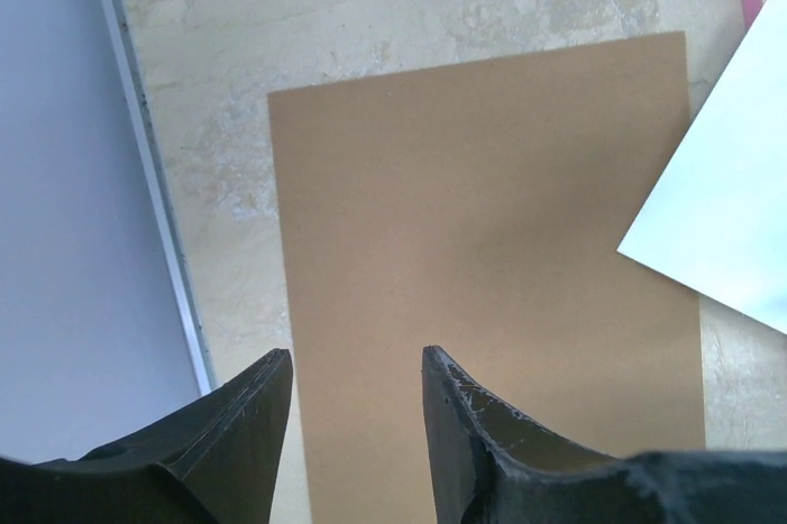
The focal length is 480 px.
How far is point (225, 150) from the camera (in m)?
0.392
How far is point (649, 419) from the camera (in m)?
0.352
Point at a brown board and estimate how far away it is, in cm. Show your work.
Pixel: (468, 171)
Opposite edges: (291, 312), (656, 274)
Apparent size = √((656 - 291)² + (312 - 274)²) = 367 px
Real size ≈ 27.6 cm
Distance = focal length · real size / apparent size = 480 · 27.6 / 367 = 36.1 cm
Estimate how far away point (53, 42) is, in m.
0.379
